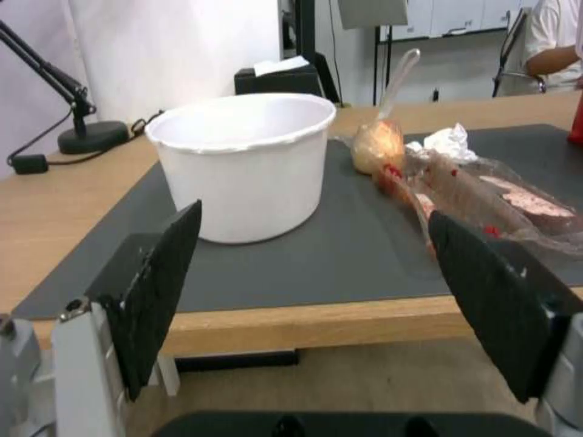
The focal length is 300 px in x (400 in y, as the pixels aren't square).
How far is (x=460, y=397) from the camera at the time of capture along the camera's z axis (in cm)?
104.9

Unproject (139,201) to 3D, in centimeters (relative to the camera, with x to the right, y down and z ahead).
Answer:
(-22.5, -1.9, 43.6)

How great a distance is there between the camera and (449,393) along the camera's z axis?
1.061 metres

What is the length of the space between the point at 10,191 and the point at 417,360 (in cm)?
127.6

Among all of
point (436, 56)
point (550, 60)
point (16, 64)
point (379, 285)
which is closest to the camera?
point (379, 285)

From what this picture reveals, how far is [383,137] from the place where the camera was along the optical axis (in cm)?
43.9

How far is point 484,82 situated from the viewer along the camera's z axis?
2.946 metres

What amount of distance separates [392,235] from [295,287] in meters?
0.125

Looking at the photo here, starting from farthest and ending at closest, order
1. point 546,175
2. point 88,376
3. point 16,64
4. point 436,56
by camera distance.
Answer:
point 436,56 → point 16,64 → point 546,175 → point 88,376

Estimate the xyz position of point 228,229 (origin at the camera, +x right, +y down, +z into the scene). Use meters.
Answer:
(-0.069, 0.009, 0.326)

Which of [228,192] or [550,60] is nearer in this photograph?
[228,192]

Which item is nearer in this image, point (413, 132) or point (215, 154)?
point (215, 154)

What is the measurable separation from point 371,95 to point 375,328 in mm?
2963

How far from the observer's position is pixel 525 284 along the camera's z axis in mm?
78

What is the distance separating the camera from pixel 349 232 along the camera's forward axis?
34.3cm

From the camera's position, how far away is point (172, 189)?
327 mm

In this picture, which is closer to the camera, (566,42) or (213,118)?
(213,118)

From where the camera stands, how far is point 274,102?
18.08 inches

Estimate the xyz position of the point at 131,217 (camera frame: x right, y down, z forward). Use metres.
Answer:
(-0.218, -0.001, 0.399)

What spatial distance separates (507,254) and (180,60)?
0.950 metres

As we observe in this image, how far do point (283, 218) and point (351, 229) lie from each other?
0.268 feet

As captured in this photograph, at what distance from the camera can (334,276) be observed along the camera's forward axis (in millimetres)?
288

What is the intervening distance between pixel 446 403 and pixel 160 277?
3.972 feet
